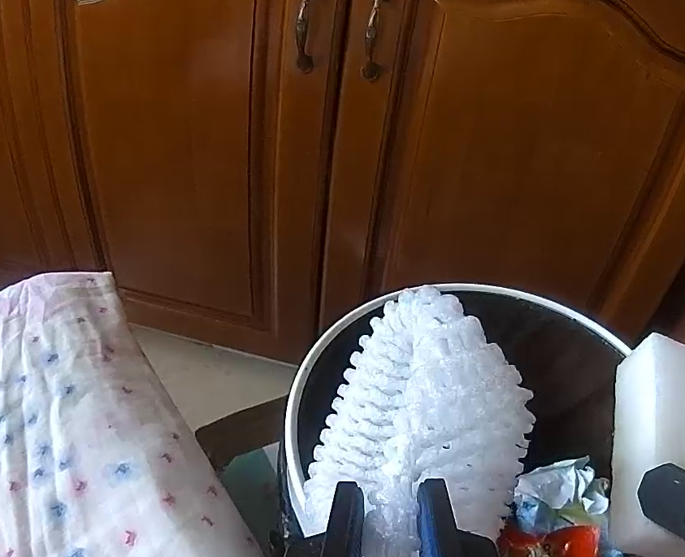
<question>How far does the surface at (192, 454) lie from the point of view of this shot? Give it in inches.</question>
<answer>9.9 in</answer>
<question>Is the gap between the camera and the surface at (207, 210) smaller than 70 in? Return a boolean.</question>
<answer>true</answer>
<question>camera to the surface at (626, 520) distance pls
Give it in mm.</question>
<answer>135 mm</answer>
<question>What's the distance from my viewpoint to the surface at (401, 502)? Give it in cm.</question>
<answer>12.4 cm</answer>
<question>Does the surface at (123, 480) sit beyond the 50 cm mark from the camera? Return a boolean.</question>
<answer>false</answer>
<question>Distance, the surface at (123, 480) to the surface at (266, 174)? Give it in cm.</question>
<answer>50.7 cm</answer>
